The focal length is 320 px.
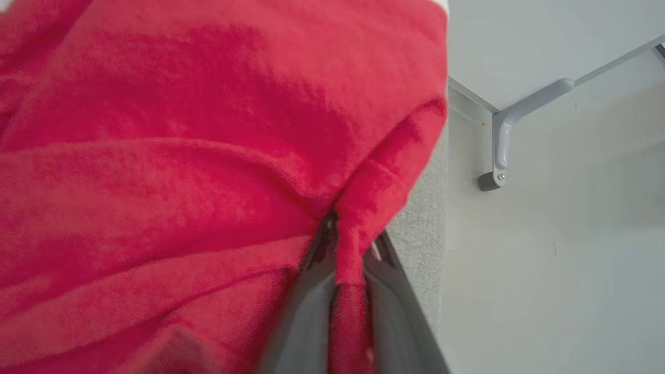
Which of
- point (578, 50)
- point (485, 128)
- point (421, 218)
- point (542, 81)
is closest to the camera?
point (421, 218)

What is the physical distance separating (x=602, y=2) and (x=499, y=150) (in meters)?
0.354

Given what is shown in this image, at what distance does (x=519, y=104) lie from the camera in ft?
2.522

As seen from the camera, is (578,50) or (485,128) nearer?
(578,50)

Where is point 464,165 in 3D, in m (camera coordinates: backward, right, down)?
(-0.817, 0.335, -0.055)

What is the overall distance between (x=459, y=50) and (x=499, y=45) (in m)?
0.076

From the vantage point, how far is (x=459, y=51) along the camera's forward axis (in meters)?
0.671

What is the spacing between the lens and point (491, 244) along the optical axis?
759mm

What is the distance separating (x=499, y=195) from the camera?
845mm

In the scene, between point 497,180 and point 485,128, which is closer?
point 497,180

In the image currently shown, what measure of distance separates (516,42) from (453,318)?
55.9 cm

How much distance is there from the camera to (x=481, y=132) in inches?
34.88

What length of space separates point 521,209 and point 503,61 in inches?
15.47

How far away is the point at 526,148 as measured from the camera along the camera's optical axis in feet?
3.103

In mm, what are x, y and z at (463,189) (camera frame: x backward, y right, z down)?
(-792, 324, 8)

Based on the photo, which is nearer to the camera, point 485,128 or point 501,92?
point 501,92

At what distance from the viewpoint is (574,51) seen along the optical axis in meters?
0.624

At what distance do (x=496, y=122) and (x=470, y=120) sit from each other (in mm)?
69

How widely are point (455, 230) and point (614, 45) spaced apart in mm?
472

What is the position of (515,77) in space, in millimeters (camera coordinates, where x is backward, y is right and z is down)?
(-706, 404, -242)

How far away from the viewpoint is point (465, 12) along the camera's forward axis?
1.961 ft

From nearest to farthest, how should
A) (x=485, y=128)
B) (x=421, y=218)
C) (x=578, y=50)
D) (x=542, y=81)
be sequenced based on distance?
(x=421, y=218), (x=578, y=50), (x=542, y=81), (x=485, y=128)

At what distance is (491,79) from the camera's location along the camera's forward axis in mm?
723
